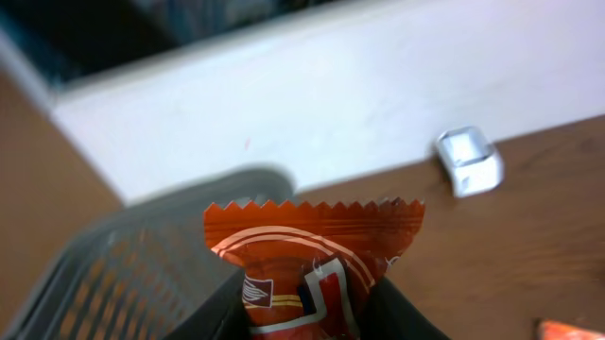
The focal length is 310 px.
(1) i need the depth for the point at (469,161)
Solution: 62.8 cm
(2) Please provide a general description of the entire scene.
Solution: A dark gripper holds a red-orange packet with a serrated top edge in the foreground. Behind it are a grey basket with slatted sides and a small white and grey object on a brown surface. A white wall or panel stretches across the blurred background.
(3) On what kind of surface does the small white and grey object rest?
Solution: It rests on a brown surface.
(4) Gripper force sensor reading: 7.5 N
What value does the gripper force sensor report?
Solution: The gripper force sensor reports 7.5 N.
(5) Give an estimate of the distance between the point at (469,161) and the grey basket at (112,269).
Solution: 65.5 cm
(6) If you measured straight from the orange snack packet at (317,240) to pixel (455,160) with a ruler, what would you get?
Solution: 64.4 cm
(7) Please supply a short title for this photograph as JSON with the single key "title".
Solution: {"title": "Gripper Holding a Red-Orange Packet Beside a Grey Basket"}
